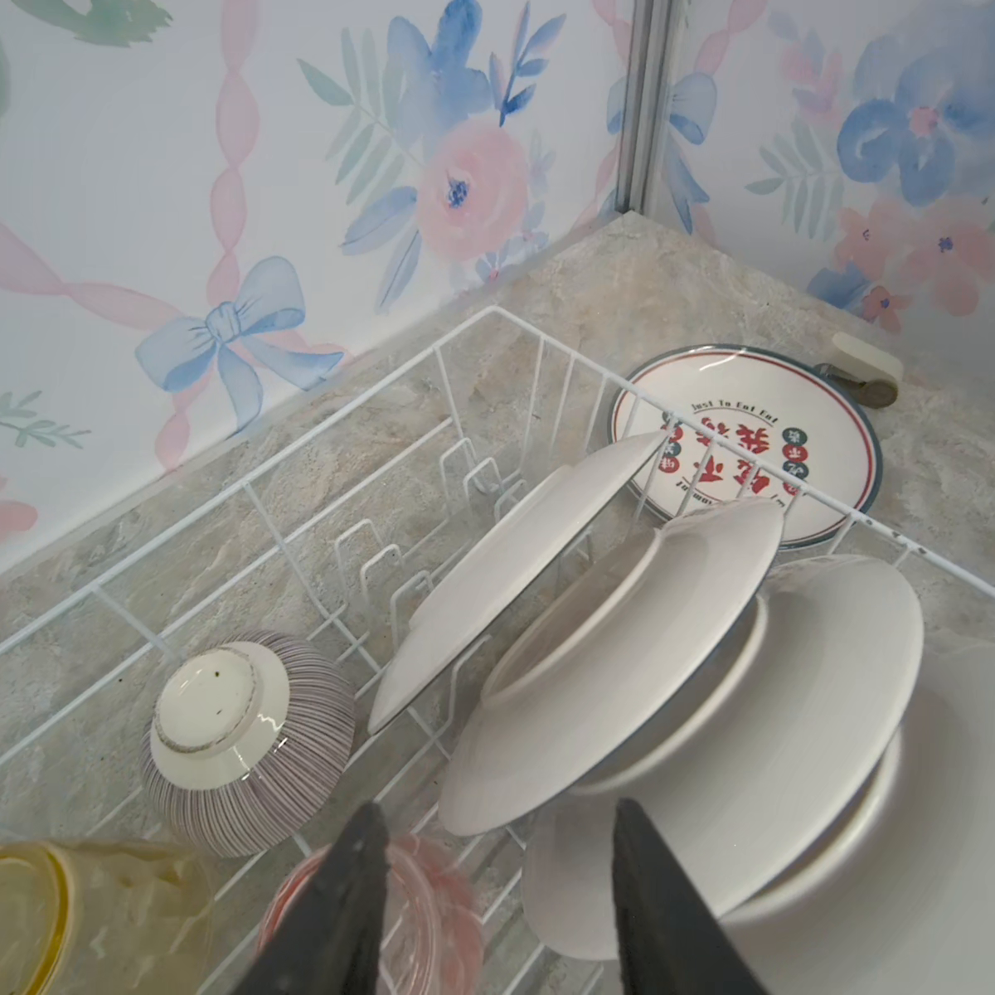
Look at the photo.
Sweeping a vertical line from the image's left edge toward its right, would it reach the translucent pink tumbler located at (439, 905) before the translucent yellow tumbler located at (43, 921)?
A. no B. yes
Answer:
A.
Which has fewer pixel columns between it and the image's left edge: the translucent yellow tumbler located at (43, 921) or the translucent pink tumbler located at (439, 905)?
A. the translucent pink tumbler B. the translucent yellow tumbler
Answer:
B.
